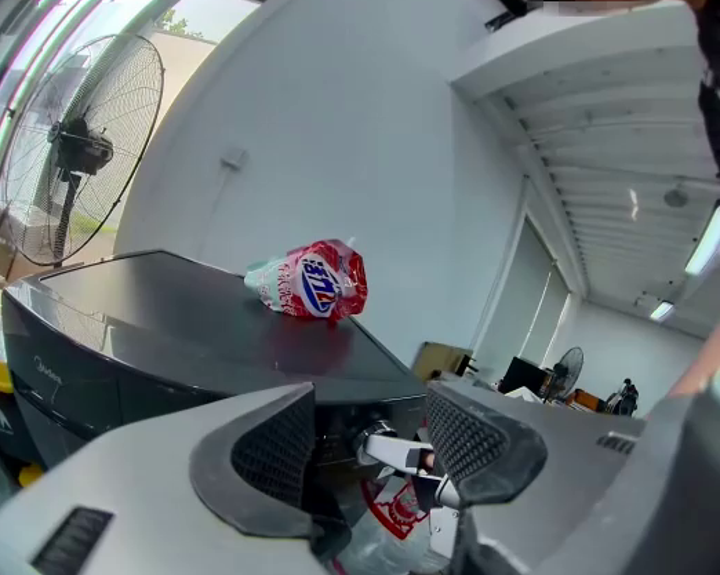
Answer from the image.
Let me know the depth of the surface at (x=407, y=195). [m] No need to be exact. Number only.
1.05

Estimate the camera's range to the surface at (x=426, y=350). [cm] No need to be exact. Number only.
135

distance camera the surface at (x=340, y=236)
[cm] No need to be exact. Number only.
97

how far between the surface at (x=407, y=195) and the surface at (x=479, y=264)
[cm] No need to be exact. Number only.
82

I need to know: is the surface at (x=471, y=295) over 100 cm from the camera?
yes

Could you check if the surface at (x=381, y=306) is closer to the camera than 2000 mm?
yes

